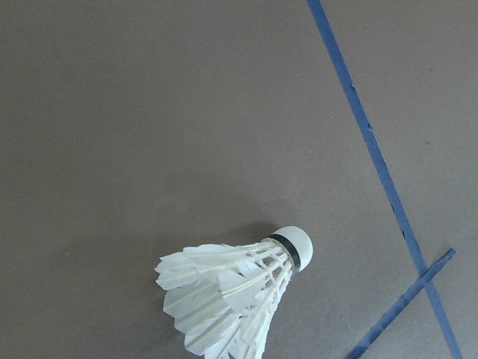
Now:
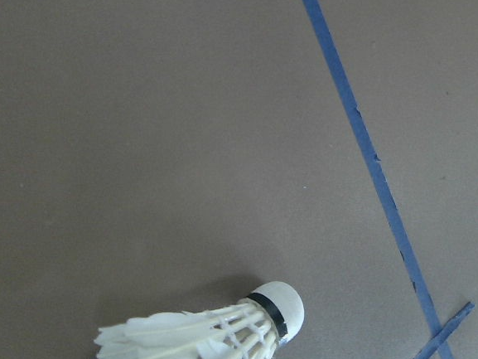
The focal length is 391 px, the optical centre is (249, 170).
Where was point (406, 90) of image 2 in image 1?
[394, 68]
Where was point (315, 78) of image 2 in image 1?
[316, 60]
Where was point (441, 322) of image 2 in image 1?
[427, 265]
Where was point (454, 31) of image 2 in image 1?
[435, 14]
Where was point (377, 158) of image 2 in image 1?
[370, 127]
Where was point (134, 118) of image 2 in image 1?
[175, 97]
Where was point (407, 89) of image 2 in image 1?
[394, 67]
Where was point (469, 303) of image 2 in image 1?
[451, 249]
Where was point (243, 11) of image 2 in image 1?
[257, 6]
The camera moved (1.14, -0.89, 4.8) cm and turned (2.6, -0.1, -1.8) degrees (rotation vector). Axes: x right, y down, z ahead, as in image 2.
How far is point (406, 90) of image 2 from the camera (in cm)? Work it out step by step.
Same point in image 1: (394, 68)
Lens distortion: small
With the camera's turn undone = (394, 68) rotated by (-2.6, 0.1, 1.8) degrees = (396, 91)
Shift in x = 396 - 406 = -10 px
Pixels from centre = 396 - 249 = 147 px
Depth = (focal length * move right - pixels from centre * move ahead) / shift = (391 * 1.14 - 147 * 4.8) / (-10) = (445.74 - 705.6) / (-10) = -259.86 / (-10) = 26.0 cm
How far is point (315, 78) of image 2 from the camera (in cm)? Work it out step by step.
Same point in image 1: (316, 60)
Lens distortion: small
With the camera's turn undone = (316, 60) rotated by (-2.6, 0.1, 1.8) degrees = (319, 81)
Shift in x = 319 - 315 = 4 px, too small to triangulate
Depth: about 22.4 cm
